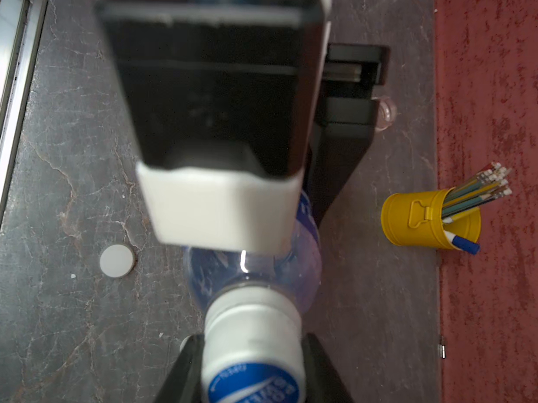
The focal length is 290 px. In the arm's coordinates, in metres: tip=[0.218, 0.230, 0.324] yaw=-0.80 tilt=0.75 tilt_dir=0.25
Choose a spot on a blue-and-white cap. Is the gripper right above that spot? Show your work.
Blue-and-white cap: pixel (253, 391)
Spot straight below the gripper: (253, 353)
Error right in the image ≈ -0.008 m
Error up in the image ≈ -0.002 m
Image right, in the arm's axes = (cos(yaw), sin(yaw)) = (cos(-0.80), sin(-0.80)) = (0.697, -0.717)
Image up, in the arm's axes = (-sin(yaw), cos(yaw)) = (0.717, 0.697)
Move = error right × image right + error up × image up = -0.008 × (0.697, -0.717) + (-0.002) × (0.717, 0.697) = (-0.007, 0.004) m
New position = tip + move = (0.218, 0.230) + (-0.007, 0.004) = (0.211, 0.234) m
Distance to move = √((-0.007)² + 0.004²) = 0.008 m
Lined up (within 0.02 m)? 0.008 < 0.02, so yes
